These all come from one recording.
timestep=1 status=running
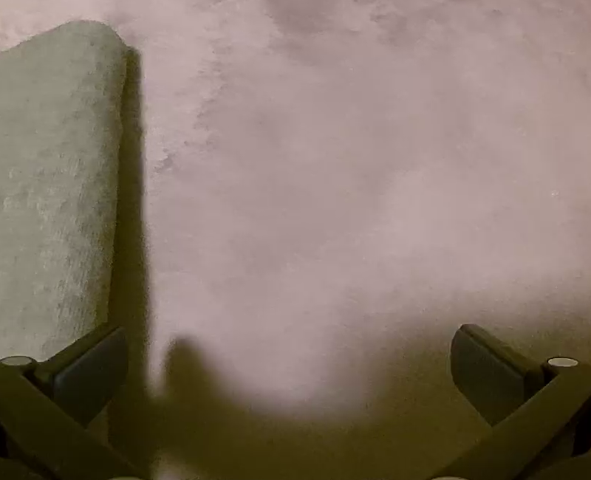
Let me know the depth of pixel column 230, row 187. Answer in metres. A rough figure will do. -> Approx. 0.22 m.
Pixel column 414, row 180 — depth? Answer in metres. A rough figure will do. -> Approx. 0.21 m.
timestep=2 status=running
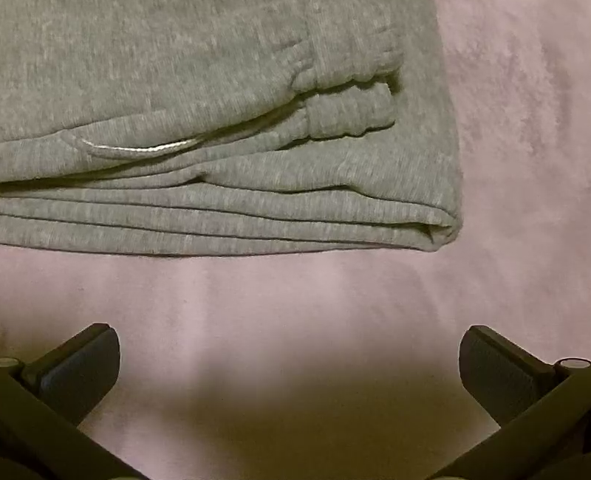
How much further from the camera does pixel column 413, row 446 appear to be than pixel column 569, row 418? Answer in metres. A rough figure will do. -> Approx. 0.19 m.
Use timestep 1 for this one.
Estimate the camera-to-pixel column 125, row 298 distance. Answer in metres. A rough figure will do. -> Approx. 0.21 m.
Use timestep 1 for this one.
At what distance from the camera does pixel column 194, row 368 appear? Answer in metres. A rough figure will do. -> Approx. 0.19 m.
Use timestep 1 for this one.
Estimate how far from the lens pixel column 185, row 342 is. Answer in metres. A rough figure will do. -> Approx. 0.19 m.
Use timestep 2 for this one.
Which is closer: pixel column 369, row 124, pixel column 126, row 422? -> Pixel column 126, row 422.
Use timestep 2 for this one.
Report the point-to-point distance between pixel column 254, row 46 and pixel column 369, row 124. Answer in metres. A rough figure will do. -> Approx. 0.08 m.
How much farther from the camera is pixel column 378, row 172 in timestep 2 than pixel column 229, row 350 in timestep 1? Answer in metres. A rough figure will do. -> 0.10 m.
